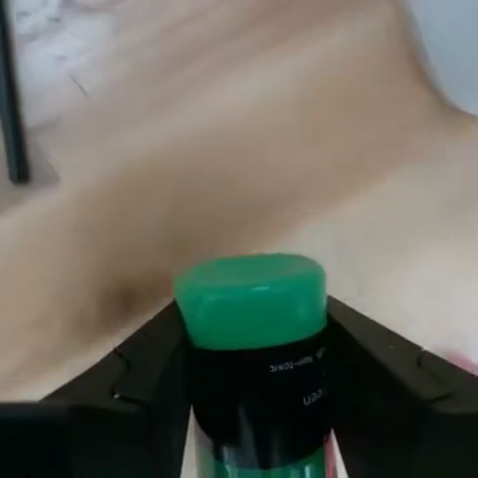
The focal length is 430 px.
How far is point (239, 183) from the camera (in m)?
0.121
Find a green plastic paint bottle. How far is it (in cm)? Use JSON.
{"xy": [250, 298], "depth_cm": 7.9}
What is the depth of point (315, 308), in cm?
8.5
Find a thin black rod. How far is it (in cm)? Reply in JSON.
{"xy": [1, 52], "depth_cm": 10.1}
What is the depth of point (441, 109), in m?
0.129
